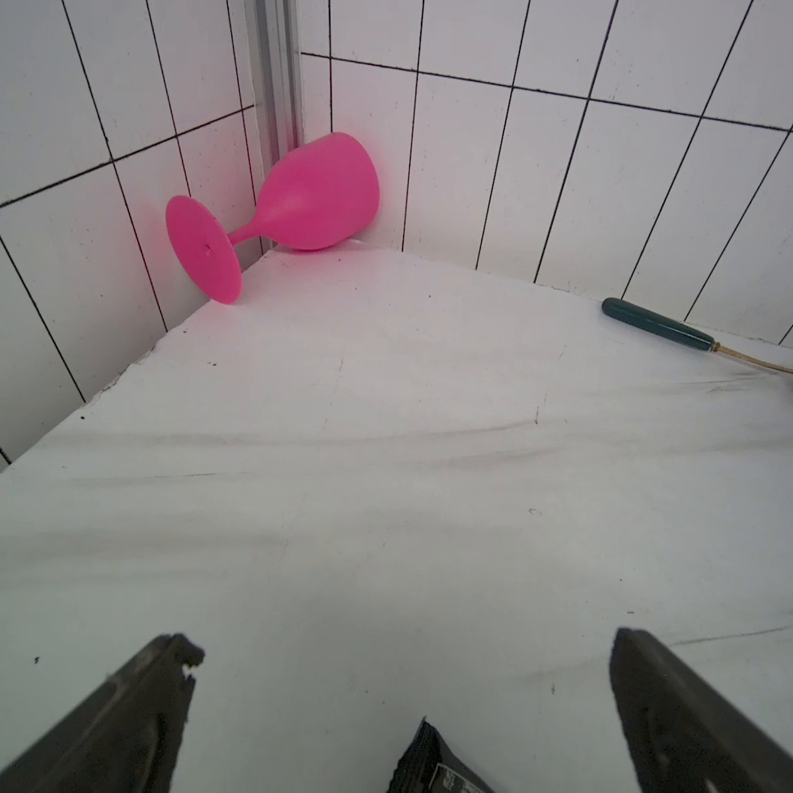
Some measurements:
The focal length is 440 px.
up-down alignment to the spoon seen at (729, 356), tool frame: Down: 0.050 m.
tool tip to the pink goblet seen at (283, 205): 0.359 m.
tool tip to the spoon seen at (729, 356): 0.403 m.
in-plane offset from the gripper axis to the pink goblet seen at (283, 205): Left: 0.084 m and up: 0.053 m.
